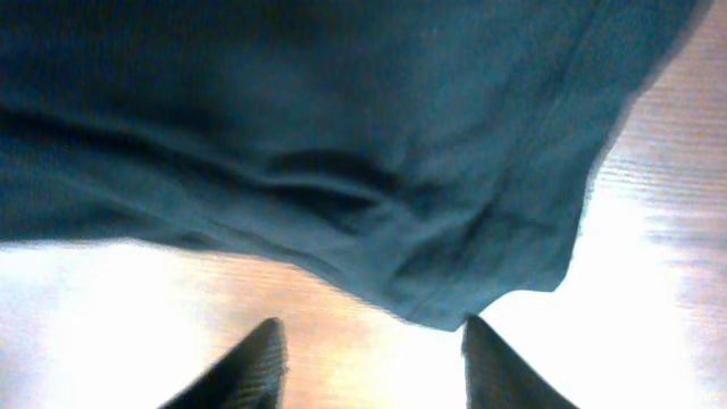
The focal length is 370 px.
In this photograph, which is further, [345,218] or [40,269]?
[40,269]

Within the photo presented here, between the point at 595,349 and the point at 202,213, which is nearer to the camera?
the point at 202,213

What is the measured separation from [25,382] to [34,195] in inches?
5.23

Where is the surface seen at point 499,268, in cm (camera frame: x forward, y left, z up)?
(14.0, -5.3, -2.5)

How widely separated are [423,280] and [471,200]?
3.7cm

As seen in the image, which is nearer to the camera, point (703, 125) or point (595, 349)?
point (703, 125)

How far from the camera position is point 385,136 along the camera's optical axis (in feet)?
0.414

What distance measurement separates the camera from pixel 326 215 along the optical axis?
13.5 cm

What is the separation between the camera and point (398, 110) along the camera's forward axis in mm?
122

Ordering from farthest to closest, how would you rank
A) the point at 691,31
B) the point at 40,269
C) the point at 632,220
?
the point at 40,269
the point at 632,220
the point at 691,31

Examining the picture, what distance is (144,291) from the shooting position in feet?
0.544

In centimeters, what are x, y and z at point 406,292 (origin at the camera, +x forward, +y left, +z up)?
(14.8, -1.8, -3.6)

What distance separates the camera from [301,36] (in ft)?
0.371

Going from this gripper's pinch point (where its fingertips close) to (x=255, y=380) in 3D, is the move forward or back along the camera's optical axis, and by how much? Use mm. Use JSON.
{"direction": "back", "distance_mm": 22}

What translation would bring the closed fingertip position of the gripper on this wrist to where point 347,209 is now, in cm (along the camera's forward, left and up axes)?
(4.0, 0.5, 3.3)

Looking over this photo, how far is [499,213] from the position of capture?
134 millimetres

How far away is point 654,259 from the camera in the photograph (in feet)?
0.465

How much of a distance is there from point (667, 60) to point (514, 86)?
45mm

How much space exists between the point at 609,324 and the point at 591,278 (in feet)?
0.091

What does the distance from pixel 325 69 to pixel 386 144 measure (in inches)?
1.25

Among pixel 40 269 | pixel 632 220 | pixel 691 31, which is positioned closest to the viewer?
pixel 691 31

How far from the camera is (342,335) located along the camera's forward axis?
0.558 ft

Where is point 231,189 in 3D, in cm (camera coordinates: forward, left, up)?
(13.2, 4.6, 0.5)

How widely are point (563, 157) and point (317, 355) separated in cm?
13.7

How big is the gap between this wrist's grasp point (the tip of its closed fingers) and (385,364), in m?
0.093

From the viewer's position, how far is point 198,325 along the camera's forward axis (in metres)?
0.173

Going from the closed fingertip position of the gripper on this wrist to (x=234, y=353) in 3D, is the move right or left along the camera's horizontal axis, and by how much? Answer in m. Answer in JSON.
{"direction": "left", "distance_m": 0.025}
